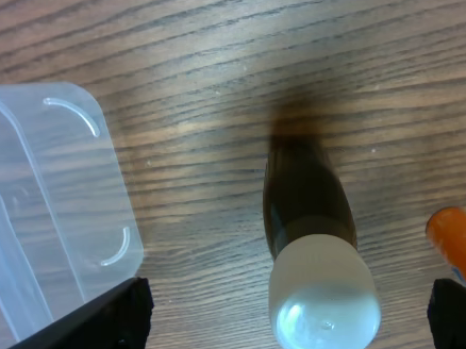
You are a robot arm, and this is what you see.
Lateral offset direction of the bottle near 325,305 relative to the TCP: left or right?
right

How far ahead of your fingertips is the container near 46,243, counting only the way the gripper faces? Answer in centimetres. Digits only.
9.6

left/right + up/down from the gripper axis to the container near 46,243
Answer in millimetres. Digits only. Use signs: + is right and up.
[-144, -53]

